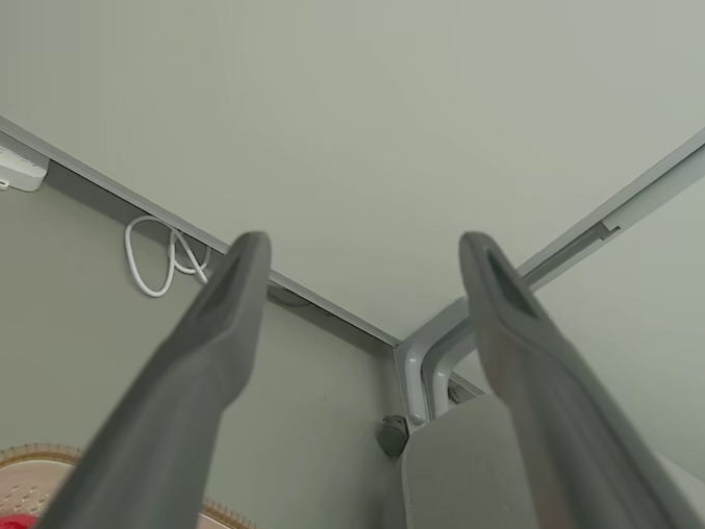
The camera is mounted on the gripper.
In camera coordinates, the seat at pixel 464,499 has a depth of 61 centimetres.
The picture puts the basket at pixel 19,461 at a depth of 40 centimetres.
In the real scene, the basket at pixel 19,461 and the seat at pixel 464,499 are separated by 45 centimetres, point to point.
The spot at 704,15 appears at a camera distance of 59 centimetres.
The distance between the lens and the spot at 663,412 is 118 centimetres.
